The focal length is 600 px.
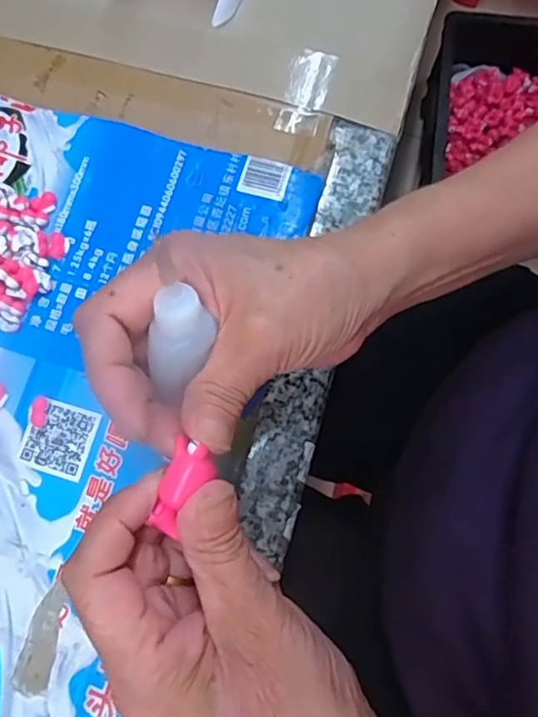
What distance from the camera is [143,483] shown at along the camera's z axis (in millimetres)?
215

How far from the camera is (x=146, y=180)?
0.334 metres

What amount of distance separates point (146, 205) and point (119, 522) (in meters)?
0.191

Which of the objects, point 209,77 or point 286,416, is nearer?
point 286,416

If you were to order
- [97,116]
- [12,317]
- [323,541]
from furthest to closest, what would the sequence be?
[323,541]
[97,116]
[12,317]

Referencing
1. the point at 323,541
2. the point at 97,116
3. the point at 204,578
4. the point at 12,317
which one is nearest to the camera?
the point at 204,578

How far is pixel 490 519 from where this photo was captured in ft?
1.035

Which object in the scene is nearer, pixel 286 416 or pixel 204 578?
pixel 204 578

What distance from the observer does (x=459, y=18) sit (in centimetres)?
103.3

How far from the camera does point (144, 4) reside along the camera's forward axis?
1.180ft

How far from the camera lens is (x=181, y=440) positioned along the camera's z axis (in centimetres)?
22.0

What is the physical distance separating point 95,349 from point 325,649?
0.128 m

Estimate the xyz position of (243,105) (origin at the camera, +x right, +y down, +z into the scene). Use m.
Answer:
(-0.016, -0.151, 0.350)

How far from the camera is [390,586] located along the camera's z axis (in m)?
0.368

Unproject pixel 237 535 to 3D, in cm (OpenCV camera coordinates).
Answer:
(-1.2, 6.1, 21.2)

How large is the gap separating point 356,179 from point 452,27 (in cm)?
89.6

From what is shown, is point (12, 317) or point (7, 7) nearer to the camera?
point (12, 317)

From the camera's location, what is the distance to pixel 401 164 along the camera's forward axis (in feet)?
3.807

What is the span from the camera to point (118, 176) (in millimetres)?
336

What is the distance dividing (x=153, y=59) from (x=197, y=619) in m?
0.310

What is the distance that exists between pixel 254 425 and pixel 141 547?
0.340ft

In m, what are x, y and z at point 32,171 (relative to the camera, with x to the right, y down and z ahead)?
(-0.136, -0.108, 0.334)

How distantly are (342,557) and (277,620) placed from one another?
0.835 feet
